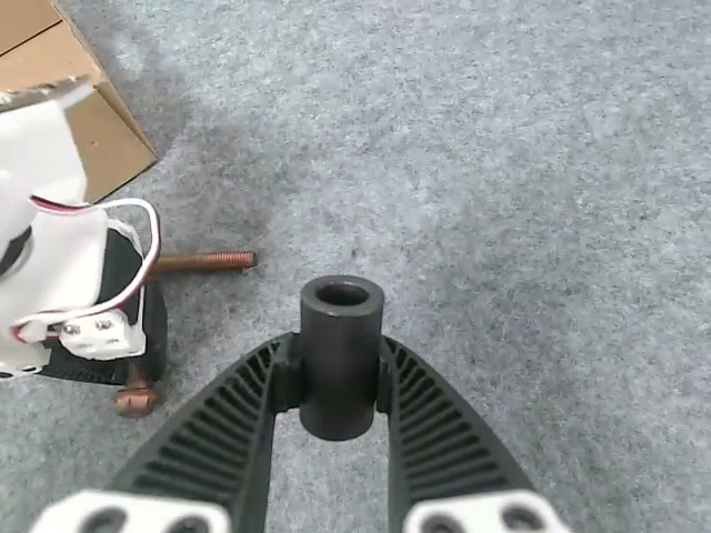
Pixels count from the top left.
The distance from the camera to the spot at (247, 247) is 28.1 cm.
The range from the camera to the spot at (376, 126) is 30.2 cm.
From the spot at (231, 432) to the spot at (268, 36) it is 32.3 cm.
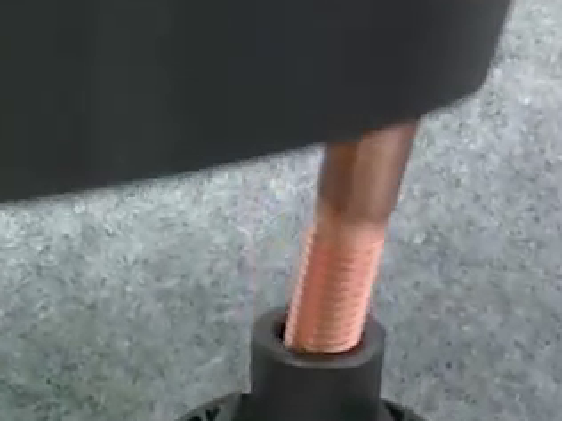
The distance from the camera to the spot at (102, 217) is 26.1 cm.
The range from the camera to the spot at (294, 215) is 25.5 cm.
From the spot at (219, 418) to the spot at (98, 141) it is 7.2 cm.
